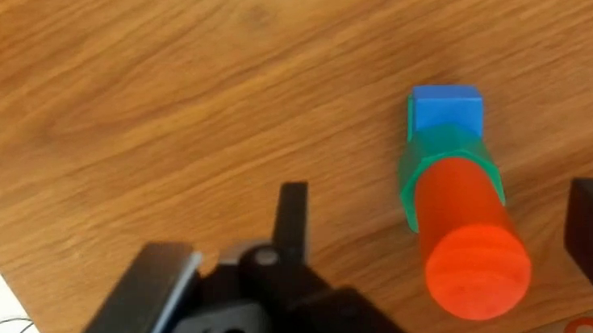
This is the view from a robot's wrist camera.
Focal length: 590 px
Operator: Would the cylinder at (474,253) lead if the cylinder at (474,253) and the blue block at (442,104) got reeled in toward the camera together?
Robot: Yes
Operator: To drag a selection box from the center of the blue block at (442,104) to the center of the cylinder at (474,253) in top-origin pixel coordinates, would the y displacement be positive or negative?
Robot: Positive
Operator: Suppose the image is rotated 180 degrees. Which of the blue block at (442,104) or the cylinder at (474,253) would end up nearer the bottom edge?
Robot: The blue block
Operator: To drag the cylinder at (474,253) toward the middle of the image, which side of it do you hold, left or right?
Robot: Left
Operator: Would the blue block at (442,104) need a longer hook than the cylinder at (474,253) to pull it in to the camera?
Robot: Yes
